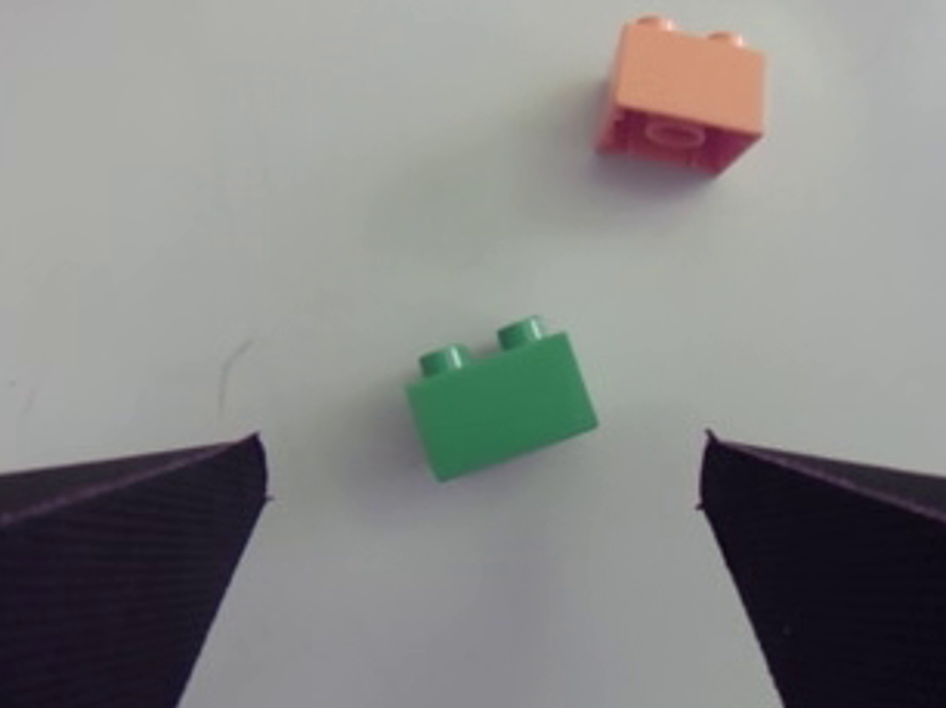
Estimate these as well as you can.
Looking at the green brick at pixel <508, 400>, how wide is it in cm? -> 1.9
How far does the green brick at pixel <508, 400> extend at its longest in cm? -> 3.2
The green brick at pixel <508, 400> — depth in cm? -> 12.5
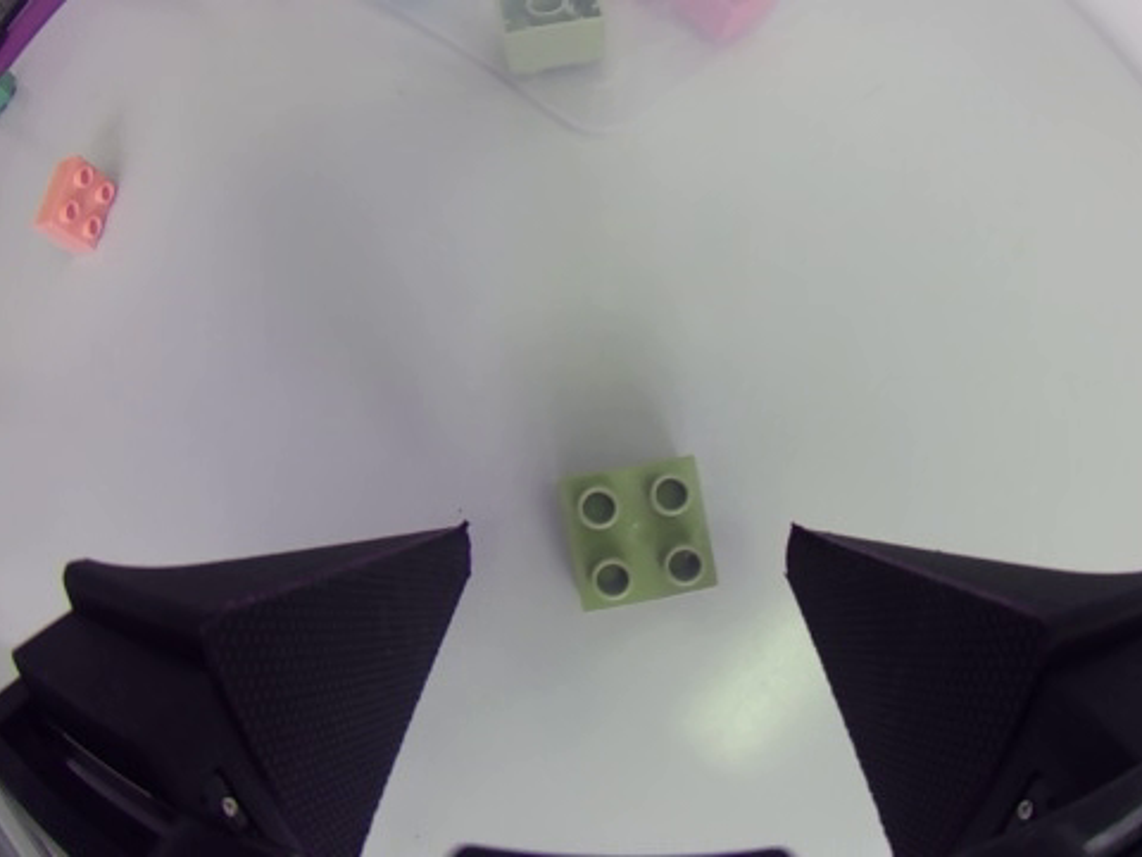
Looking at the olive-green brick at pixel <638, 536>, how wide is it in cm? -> 3.1
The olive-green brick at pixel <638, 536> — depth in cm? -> 11.7
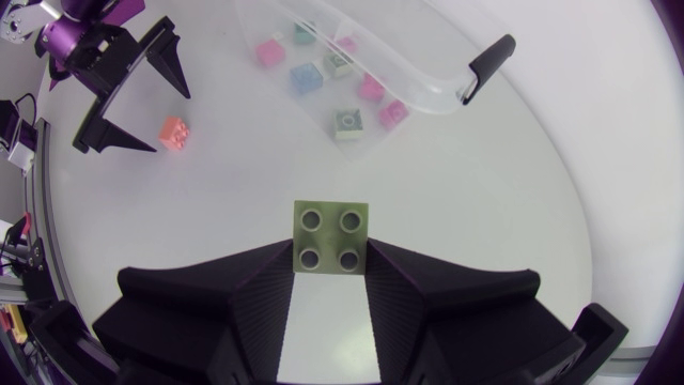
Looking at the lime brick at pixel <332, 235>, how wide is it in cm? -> 3.1
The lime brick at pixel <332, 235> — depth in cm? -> 9.9
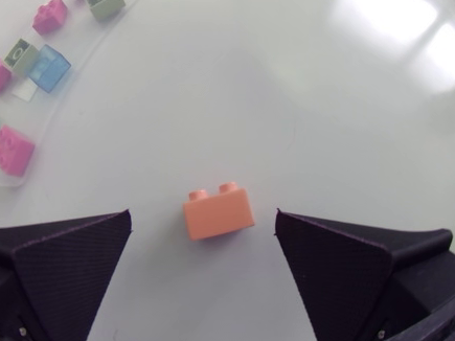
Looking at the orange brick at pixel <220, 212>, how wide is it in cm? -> 1.9
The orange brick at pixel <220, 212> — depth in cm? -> 11.0
